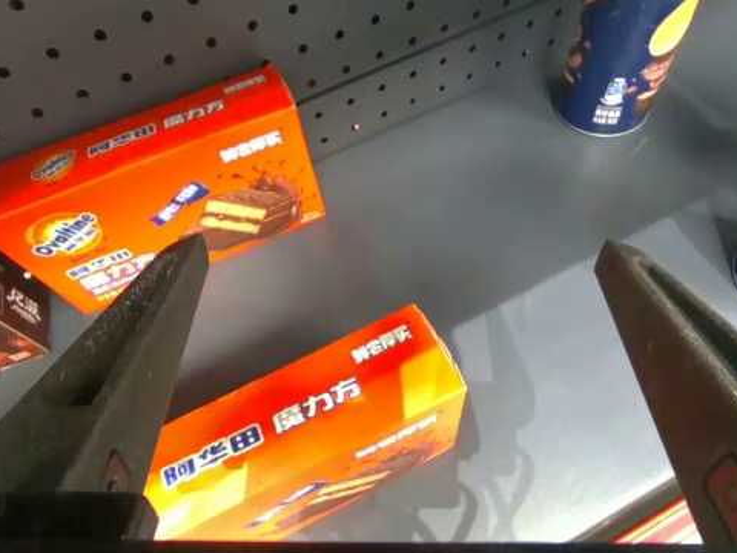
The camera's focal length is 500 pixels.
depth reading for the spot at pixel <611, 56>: 31.0 cm
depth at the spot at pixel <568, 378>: 28.0 cm
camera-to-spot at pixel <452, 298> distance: 31.0 cm
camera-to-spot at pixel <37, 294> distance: 32.3 cm
